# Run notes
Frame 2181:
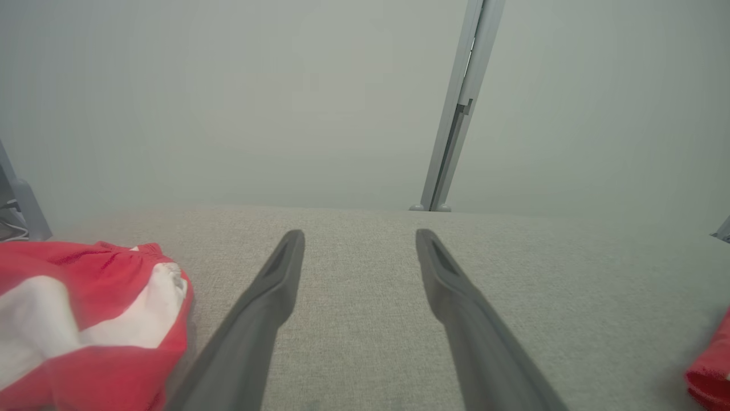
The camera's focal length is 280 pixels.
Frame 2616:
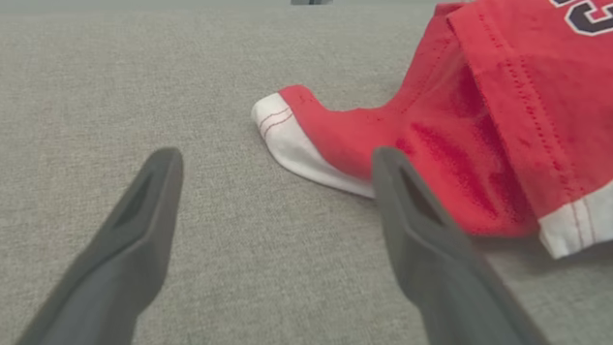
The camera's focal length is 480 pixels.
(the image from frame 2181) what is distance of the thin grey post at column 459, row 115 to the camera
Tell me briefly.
It's 647 mm away.
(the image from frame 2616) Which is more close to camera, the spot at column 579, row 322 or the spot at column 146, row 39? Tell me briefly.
It looks like the spot at column 579, row 322 is nearer.
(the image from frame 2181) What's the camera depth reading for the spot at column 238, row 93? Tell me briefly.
568 mm.
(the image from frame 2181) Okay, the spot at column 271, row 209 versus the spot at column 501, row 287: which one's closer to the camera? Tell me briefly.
The spot at column 501, row 287, I think.
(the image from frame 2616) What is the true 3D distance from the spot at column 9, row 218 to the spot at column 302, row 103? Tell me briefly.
About 123 mm apart.
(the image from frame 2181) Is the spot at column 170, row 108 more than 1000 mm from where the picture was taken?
No
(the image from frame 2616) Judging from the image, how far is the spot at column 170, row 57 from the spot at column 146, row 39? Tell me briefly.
It's about 35 mm.
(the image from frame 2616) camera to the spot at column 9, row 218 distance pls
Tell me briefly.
I'd estimate 172 mm.
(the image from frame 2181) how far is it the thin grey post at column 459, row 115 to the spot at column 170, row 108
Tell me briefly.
Estimated: 620 mm.
